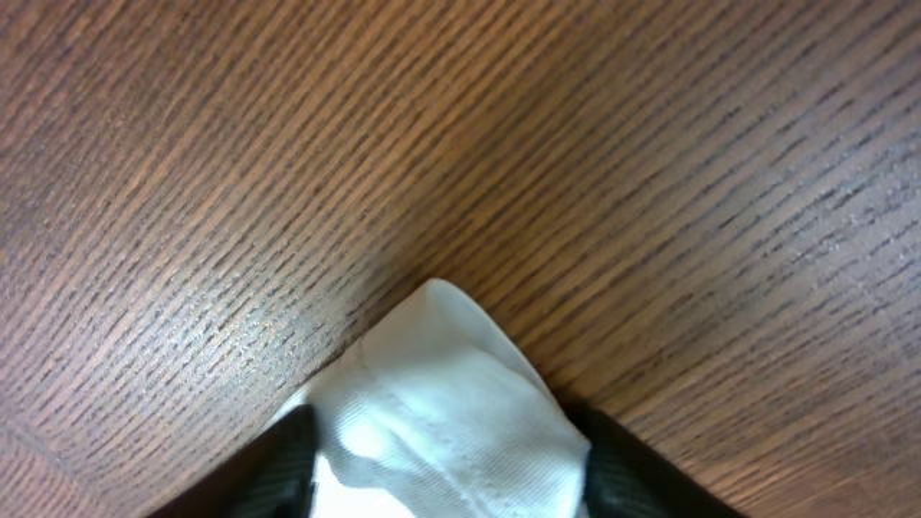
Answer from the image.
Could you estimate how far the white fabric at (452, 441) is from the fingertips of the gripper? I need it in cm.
0.5 cm.
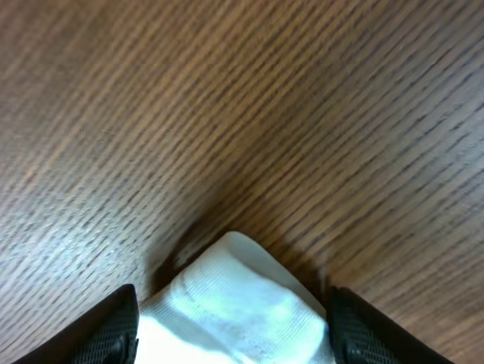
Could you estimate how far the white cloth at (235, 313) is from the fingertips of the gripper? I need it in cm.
0.4 cm.
